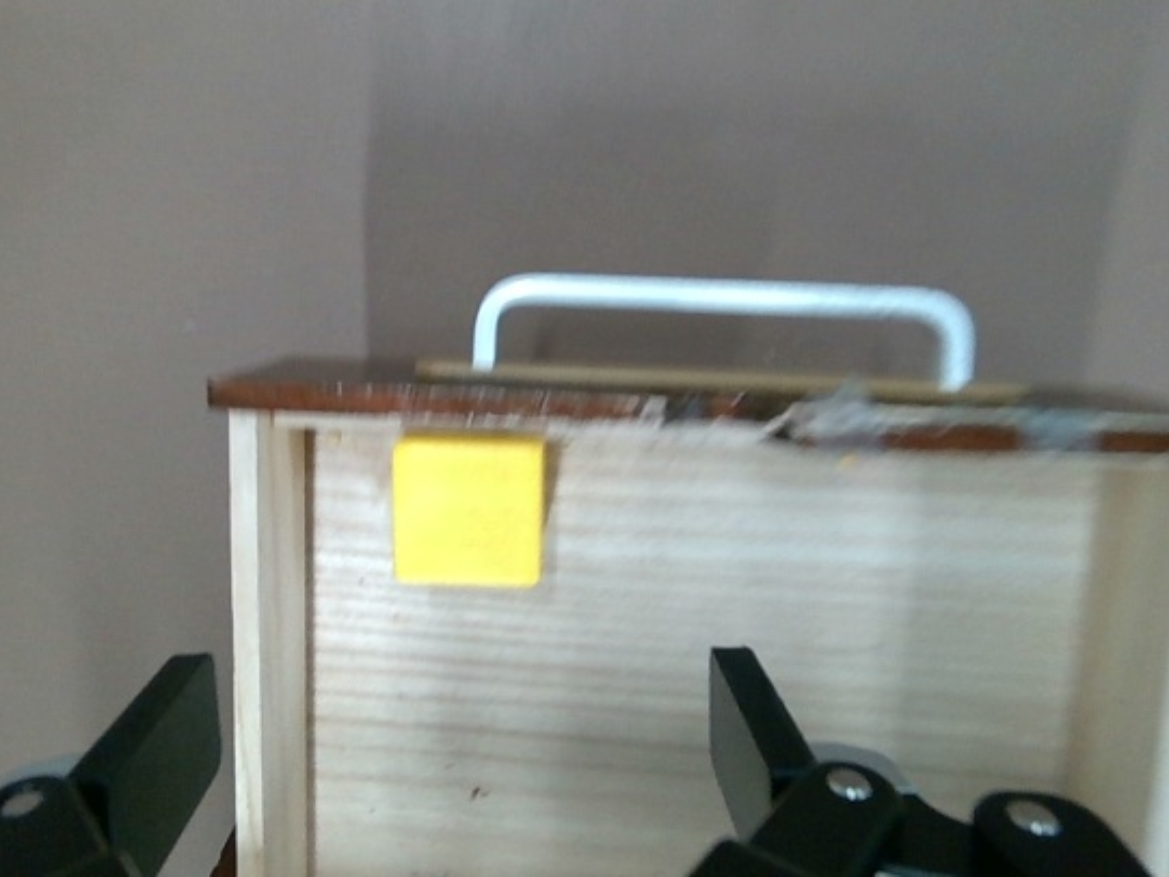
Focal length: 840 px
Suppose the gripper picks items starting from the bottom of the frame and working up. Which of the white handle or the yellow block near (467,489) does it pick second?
the white handle
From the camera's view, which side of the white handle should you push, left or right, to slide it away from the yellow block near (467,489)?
left
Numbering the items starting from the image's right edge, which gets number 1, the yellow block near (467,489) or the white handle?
the white handle
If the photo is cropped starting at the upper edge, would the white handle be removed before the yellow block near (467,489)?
yes
